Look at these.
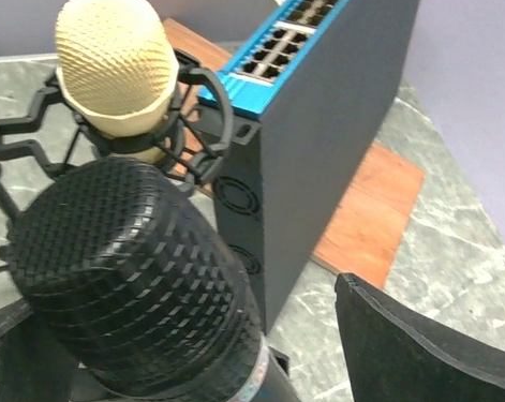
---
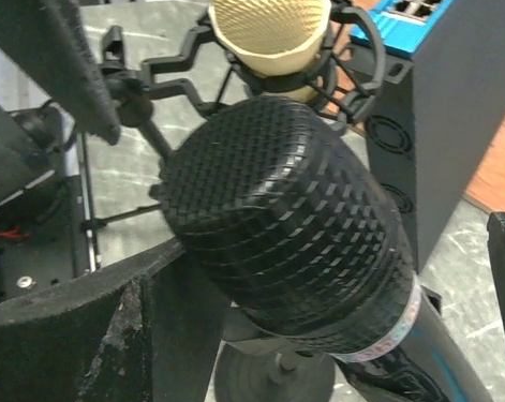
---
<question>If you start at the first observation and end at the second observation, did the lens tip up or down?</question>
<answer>Down.</answer>
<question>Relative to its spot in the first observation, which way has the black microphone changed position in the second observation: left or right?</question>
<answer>Right.</answer>
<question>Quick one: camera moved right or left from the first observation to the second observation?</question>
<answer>Left.</answer>
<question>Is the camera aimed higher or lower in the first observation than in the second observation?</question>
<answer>Higher.</answer>
